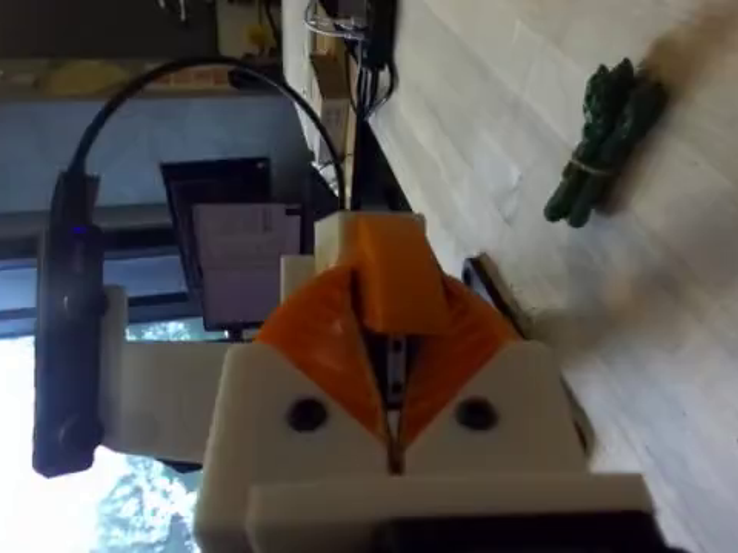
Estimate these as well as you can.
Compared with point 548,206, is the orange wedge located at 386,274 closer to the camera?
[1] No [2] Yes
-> 2
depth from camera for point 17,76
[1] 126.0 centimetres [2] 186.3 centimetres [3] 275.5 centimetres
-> 3
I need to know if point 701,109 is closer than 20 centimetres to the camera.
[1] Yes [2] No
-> 2
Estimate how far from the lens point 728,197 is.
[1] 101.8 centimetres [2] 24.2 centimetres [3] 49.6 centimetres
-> 2
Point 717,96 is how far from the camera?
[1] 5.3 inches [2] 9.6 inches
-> 2
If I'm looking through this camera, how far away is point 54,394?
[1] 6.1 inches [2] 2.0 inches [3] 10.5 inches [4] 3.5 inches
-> 3
